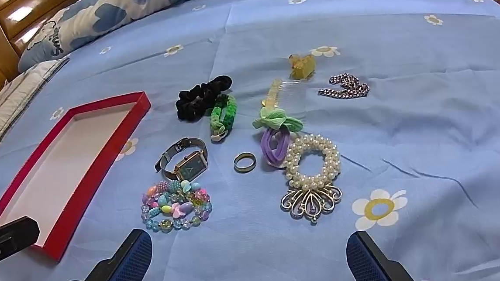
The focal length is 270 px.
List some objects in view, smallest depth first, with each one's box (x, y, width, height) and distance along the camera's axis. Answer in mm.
1. pearl bracelet: [281, 134, 61, 90]; 228 mm
2. beaded chain bracelet: [141, 181, 71, 52]; 252 mm
3. purple hair tie: [261, 127, 29, 41]; 259 mm
4. green hair scrunchie: [252, 107, 51, 25]; 270 mm
5. wristwatch: [155, 138, 53, 43]; 280 mm
6. beaded chain bracelet: [318, 72, 52, 27]; 331 mm
7. beaded chain bracelet: [210, 94, 27, 48]; 345 mm
8. black hair scrunchie: [176, 75, 56, 46]; 355 mm

